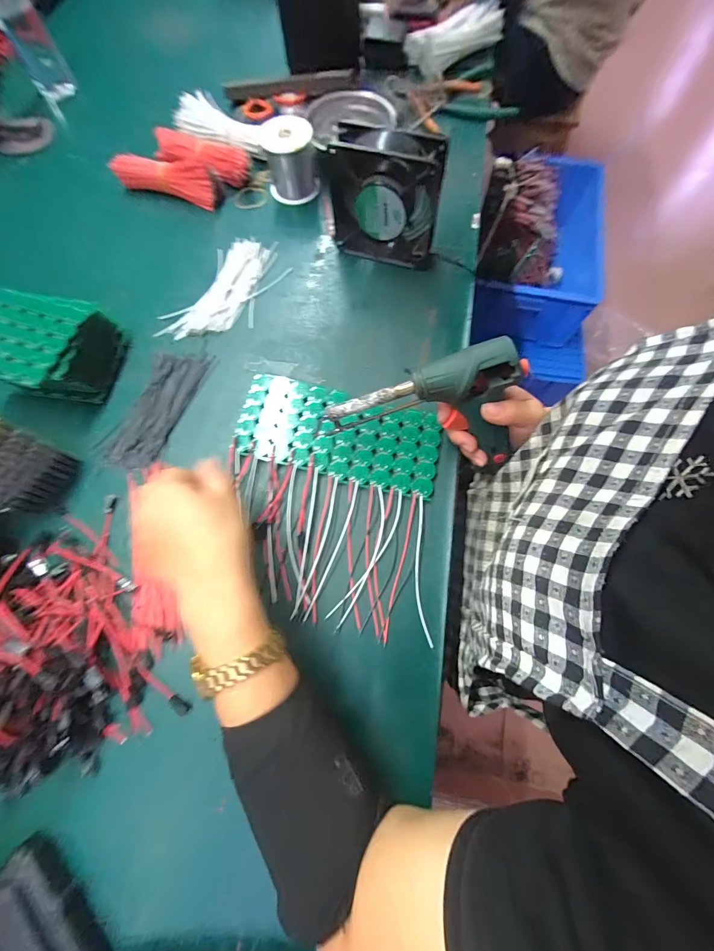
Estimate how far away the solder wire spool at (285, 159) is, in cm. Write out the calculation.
Edge pixels: (283, 114), (295, 205)
Actual size ~ 12.3 cm
Size in the image = sqrt((295 - 283)**2 + (205 - 114)**2) = 92 px
Focal length ~ 350 px
Distance from the camera = focal length * actual size / size in the image = 350 * 12.3 / 92 = 46.8 cm
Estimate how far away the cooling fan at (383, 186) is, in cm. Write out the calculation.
Edge pixels: (384, 128), (385, 263)
Actual size ~ 15.5 cm
Size in the image = sqrt((385 - 384)**2 + (263 - 128)**2) = 135 px
Distance from the camera = focal length * actual size / size in the image = 350 * 15.5 / 135 = 40.2 cm
